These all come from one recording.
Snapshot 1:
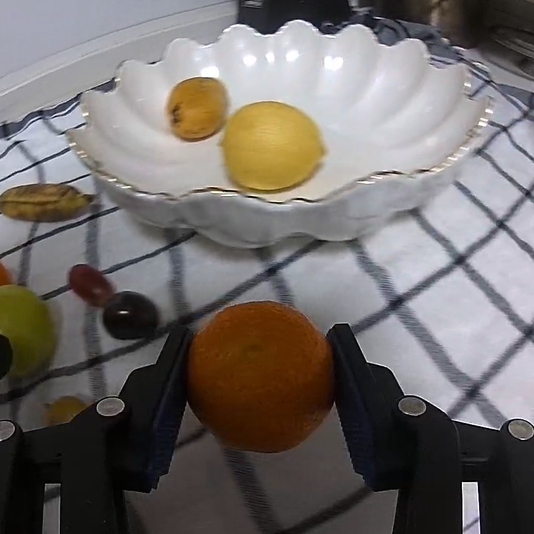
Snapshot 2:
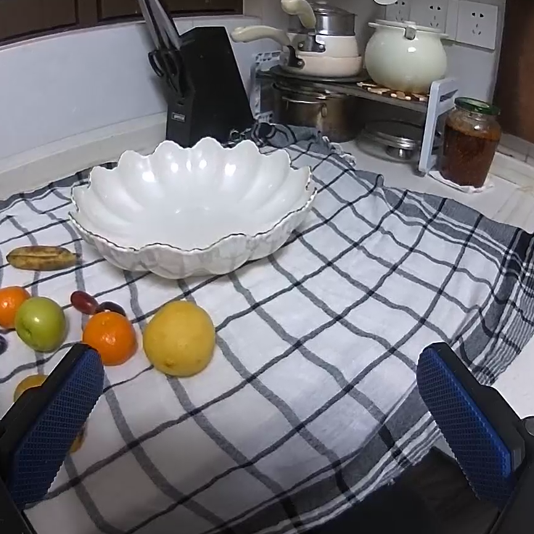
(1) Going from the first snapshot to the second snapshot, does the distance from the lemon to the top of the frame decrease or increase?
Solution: increase
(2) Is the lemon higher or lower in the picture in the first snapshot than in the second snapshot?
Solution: higher
